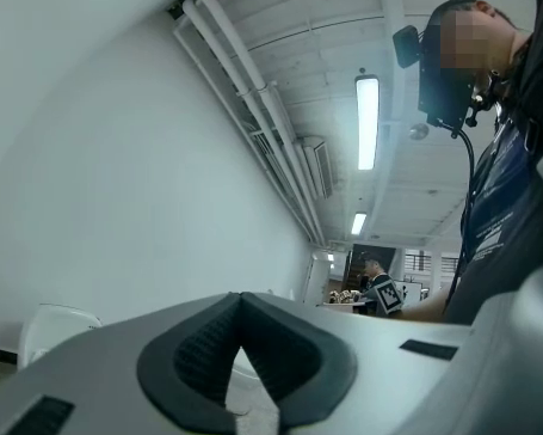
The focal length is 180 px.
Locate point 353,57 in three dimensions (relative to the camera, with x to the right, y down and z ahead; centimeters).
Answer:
(96.2, -168.1, 147.3)

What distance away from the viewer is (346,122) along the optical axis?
2.324 metres

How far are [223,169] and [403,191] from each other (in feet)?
11.331

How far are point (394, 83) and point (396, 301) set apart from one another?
215.9cm

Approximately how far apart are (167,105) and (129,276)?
1607 mm

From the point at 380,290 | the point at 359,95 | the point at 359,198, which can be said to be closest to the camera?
the point at 380,290

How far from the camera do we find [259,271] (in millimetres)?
3181

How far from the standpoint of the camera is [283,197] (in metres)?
3.765

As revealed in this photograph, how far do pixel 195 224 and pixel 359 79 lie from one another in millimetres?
2251

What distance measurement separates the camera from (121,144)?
3.335 ft

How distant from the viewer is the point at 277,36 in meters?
1.397

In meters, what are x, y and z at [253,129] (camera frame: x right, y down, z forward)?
(-0.238, -1.281, 2.427)

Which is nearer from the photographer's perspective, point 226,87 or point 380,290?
point 380,290

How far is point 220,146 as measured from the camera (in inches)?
81.93

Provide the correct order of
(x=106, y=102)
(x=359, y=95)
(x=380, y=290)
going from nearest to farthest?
1. (x=380, y=290)
2. (x=106, y=102)
3. (x=359, y=95)

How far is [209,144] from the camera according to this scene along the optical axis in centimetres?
190.9

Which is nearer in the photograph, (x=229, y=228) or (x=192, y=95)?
(x=192, y=95)

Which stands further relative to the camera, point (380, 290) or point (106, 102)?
point (106, 102)

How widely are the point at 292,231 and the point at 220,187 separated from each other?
2.718 m

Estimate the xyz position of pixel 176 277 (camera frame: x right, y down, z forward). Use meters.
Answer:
(-0.946, 0.632, 1.627)

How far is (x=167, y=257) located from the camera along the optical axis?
5.012ft

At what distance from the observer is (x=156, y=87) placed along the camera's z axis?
119.6cm

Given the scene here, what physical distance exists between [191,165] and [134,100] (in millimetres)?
837
